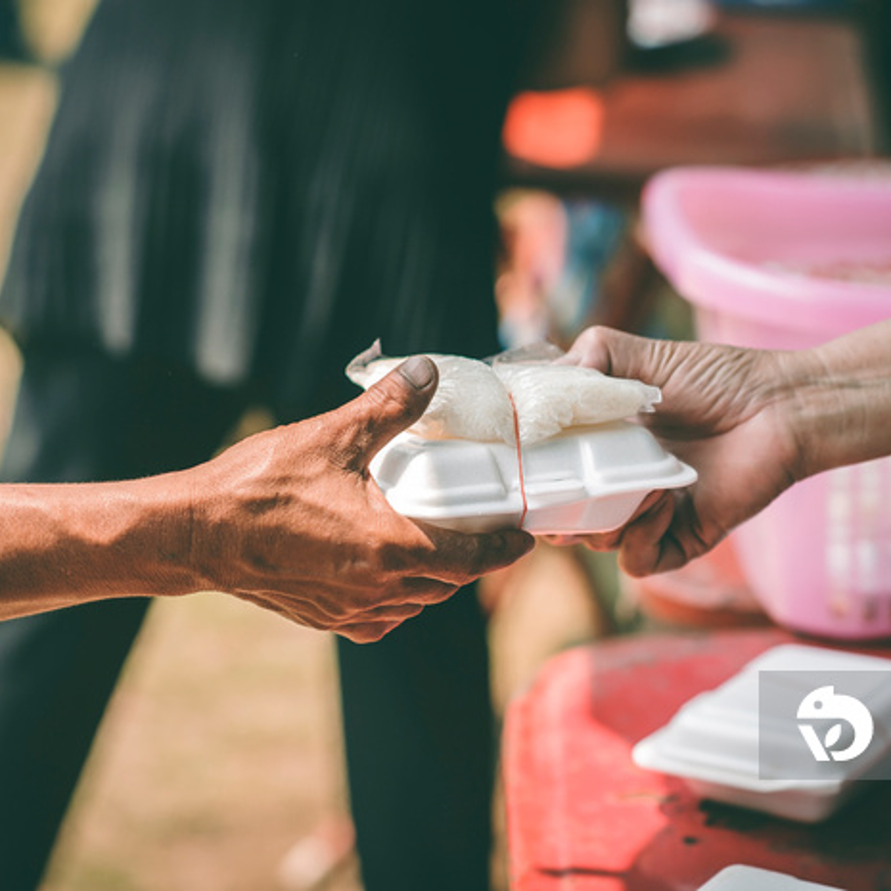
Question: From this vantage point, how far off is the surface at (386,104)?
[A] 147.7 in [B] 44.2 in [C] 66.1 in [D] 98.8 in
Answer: B

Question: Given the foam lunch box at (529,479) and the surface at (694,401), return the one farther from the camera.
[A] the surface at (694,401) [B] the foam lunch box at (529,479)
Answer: A

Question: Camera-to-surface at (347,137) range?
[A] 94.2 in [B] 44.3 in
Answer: B

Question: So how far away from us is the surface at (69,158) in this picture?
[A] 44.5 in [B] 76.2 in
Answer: A

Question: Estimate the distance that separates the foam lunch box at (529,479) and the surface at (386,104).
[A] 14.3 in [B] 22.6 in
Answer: A

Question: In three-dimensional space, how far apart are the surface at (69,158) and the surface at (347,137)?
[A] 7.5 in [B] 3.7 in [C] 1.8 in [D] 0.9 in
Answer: A

